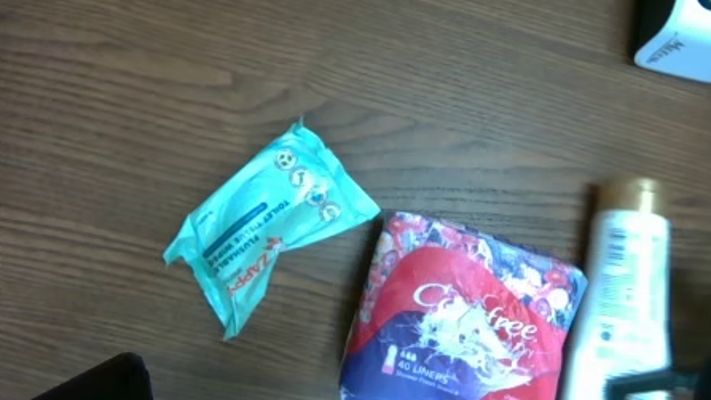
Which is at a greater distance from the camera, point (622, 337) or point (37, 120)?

Point (37, 120)

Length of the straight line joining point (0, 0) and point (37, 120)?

About 84 millimetres

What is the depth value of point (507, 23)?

About 385 millimetres

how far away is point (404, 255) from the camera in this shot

About 308 millimetres

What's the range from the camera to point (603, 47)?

About 387 millimetres

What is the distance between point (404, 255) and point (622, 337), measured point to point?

About 151 millimetres

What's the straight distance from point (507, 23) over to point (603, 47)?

About 80 millimetres

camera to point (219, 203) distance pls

About 340 millimetres

